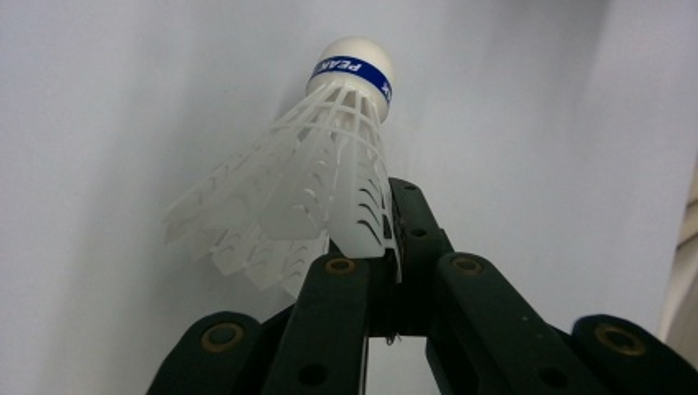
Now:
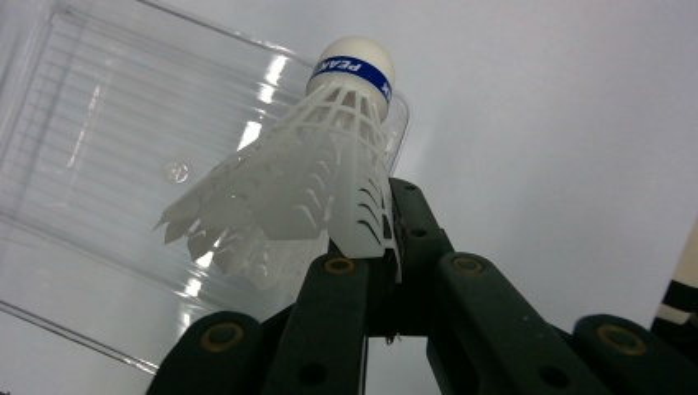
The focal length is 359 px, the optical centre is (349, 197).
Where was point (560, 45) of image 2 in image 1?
out of view
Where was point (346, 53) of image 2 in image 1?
moved
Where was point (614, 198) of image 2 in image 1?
out of view
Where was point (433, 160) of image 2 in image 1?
out of view
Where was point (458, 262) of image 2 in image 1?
on the gripper
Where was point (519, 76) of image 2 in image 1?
out of view
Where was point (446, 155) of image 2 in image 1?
out of view
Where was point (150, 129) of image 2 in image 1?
out of view
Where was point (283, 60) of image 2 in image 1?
out of view
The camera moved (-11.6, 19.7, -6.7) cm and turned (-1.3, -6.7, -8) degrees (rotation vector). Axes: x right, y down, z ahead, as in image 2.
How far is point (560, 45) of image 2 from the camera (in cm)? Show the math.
In image 1: out of view, so can't triangulate
Estimated depth ≈ 22.2 cm
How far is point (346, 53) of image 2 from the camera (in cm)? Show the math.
In image 1: it moved, so can't triangulate
Estimated depth ≈ 8.6 cm
